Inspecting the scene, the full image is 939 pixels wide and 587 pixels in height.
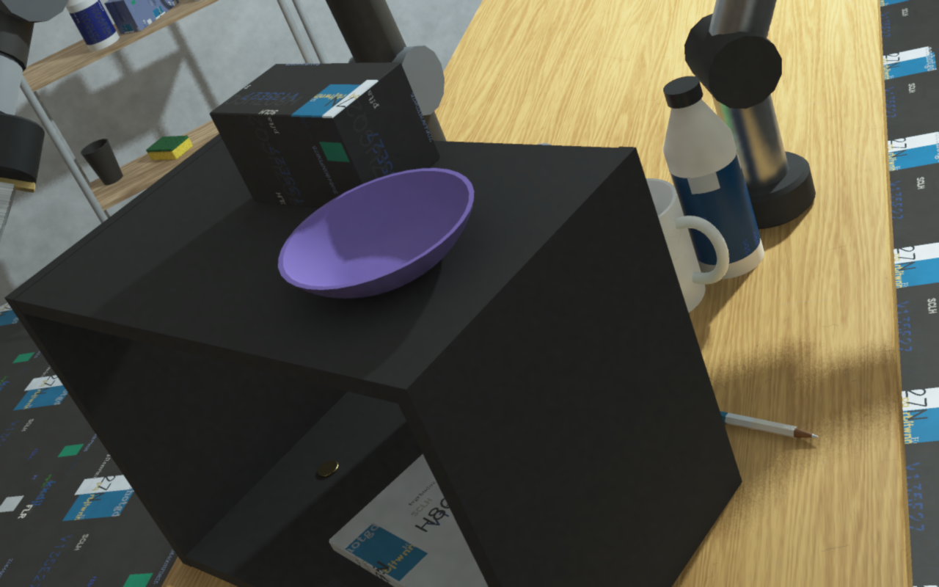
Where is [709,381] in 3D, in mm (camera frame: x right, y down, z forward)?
(158, 58, 815)

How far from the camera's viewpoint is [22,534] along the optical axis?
2.31 m

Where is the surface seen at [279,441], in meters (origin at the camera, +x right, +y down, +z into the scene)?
(-0.162, 0.127, 1.056)

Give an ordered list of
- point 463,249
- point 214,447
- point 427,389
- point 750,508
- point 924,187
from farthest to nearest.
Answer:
point 924,187, point 214,447, point 750,508, point 463,249, point 427,389

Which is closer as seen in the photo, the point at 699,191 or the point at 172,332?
the point at 172,332

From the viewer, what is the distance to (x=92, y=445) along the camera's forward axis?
2.49m

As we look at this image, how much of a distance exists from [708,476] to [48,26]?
2.61m

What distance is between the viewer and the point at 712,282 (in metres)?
1.03

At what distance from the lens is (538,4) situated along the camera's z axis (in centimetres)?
178.2

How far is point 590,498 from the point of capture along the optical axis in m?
0.73

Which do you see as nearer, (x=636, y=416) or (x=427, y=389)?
(x=427, y=389)

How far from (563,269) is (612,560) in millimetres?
193

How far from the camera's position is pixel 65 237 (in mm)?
3224

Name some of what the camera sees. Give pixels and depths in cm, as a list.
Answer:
- box [323,130]: 74.9 cm
- bowl [378,234]: 73.9 cm

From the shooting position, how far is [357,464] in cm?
101.5

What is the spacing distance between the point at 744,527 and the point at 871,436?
0.11 metres

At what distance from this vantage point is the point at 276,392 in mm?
1048

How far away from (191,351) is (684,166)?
1.521ft
